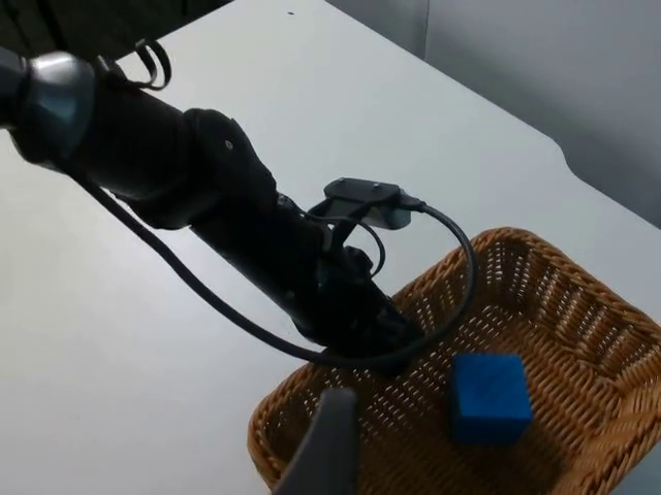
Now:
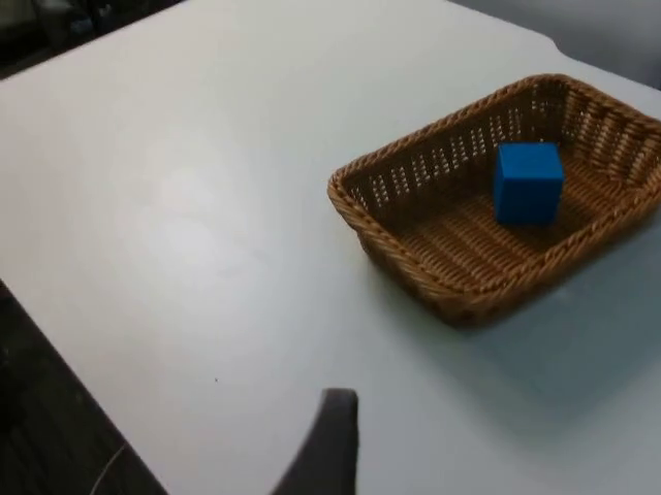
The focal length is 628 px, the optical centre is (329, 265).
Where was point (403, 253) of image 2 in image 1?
out of view
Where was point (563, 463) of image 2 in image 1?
out of view
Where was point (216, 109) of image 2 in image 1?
hidden
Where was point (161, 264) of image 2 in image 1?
[97, 474]
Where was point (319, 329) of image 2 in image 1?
out of view
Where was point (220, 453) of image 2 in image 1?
out of view
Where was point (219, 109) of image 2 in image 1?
hidden
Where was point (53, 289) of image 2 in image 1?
out of view
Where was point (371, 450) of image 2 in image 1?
out of view
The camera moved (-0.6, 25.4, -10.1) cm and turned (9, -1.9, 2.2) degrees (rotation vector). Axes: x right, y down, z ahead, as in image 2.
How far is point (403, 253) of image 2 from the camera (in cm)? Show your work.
Match in image 1: out of view, so can't triangulate
Estimated depth ≈ 48.2 cm
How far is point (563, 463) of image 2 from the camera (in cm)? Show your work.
Match in image 1: out of view, so can't triangulate
Estimated depth ≈ 42.7 cm
